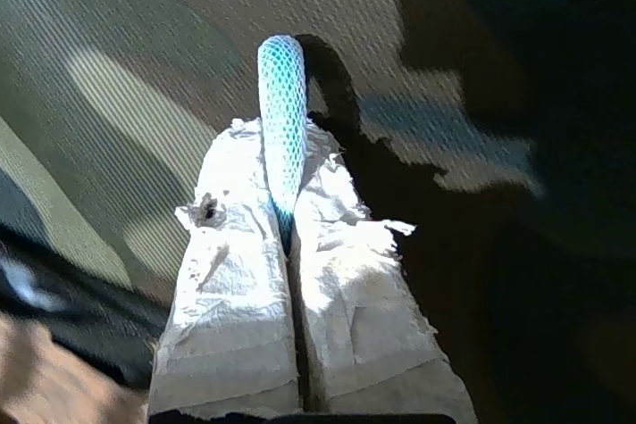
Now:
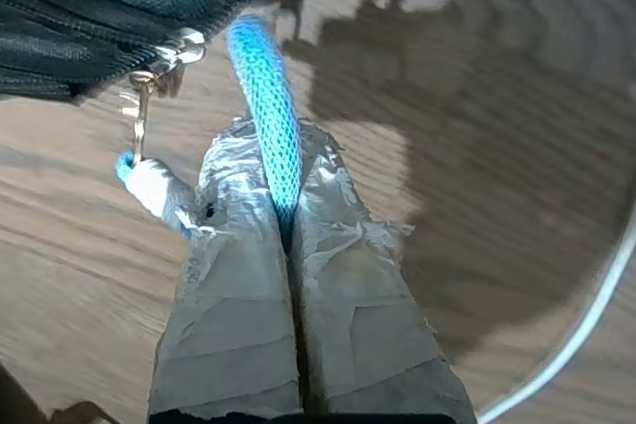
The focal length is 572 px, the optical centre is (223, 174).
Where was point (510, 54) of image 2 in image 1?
out of view
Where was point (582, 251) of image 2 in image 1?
out of view
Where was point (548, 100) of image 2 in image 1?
out of view
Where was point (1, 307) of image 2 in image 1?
out of view
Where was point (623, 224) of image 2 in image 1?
out of view
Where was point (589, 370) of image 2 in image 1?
out of view
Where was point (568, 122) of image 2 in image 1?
out of view
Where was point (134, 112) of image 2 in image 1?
hidden
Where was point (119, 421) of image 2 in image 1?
out of view
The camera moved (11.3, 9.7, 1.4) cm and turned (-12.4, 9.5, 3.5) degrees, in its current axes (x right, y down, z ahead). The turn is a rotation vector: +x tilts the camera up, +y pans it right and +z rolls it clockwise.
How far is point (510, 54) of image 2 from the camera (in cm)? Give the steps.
In image 1: out of view, so can't triangulate
Depth by eye: about 29.0 cm
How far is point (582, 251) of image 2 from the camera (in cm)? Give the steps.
In image 1: out of view, so can't triangulate
Depth by eye: about 34.0 cm
